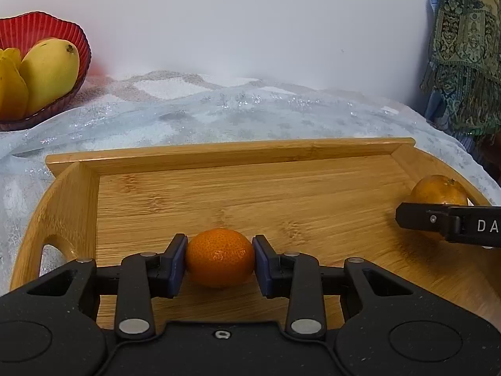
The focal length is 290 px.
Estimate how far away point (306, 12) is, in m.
0.476
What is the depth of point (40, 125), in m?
0.244
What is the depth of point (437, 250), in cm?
19.0
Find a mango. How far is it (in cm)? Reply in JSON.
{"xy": [49, 68], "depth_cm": 27.7}
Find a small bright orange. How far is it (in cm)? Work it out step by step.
Pixel: (220, 256)
Edge pixels: (220, 228), (220, 288)
Apparent size = 288 − 228 = 60 px
Actual size ≈ 2.9 cm
Depth = focal length × actual size / apparent size = 290 × 2.9 / 60 = 14.0 cm
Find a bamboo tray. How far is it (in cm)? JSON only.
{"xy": [326, 198], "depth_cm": 22.8}
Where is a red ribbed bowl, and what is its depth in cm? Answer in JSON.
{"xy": [23, 31], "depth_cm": 33.8}
